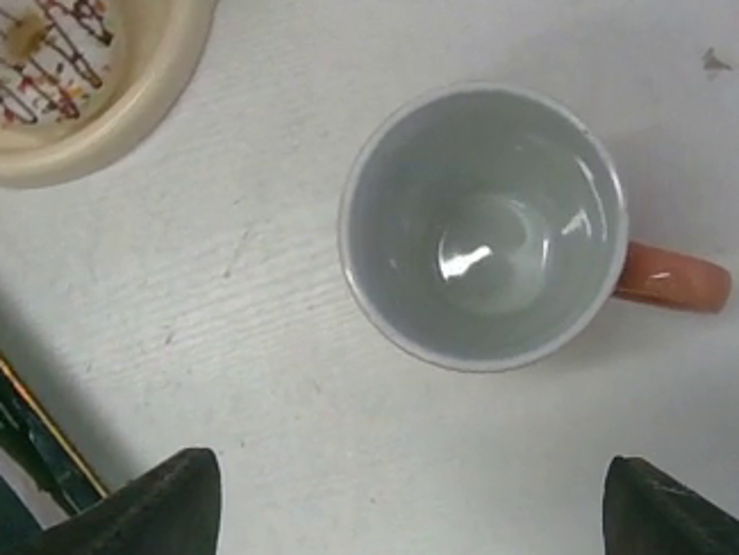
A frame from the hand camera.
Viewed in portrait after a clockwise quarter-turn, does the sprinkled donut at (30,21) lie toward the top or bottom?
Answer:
top
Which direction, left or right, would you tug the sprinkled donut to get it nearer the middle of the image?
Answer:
right
